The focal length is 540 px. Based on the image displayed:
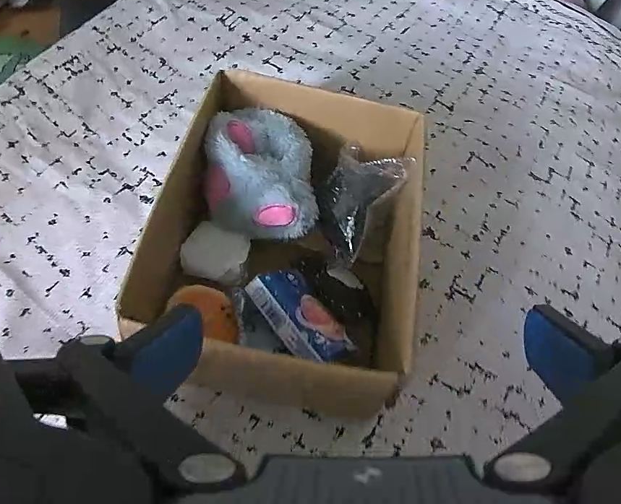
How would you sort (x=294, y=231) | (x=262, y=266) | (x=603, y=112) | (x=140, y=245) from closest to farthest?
(x=140, y=245) < (x=294, y=231) < (x=262, y=266) < (x=603, y=112)

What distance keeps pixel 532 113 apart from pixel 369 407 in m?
0.376

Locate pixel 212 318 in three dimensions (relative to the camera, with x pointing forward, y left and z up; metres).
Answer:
(0.325, 0.060, -0.041)

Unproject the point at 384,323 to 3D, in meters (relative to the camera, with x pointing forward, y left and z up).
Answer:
(0.341, -0.047, -0.046)

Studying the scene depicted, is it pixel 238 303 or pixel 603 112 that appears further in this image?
pixel 603 112

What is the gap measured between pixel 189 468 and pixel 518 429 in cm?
33.7

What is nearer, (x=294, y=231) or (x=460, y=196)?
(x=294, y=231)

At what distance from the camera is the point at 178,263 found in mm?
351

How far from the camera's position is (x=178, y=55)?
1.600 feet

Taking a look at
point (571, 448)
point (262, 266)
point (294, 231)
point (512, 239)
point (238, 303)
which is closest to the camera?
point (571, 448)

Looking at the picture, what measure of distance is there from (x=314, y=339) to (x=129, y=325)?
10.6 centimetres

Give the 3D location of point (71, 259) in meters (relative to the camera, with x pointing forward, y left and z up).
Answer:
(0.366, 0.175, -0.009)

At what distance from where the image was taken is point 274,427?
0.331 metres

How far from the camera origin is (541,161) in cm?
48.9

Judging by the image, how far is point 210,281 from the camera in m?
0.362

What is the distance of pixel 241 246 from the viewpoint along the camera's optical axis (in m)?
0.362

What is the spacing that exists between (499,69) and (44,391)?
1.963ft

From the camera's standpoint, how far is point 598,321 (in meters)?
0.404

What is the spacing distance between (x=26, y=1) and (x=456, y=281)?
1.218 meters

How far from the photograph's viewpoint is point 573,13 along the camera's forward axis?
2.217 feet

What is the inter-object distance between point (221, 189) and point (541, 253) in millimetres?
270

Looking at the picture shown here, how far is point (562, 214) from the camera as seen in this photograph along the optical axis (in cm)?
45.6
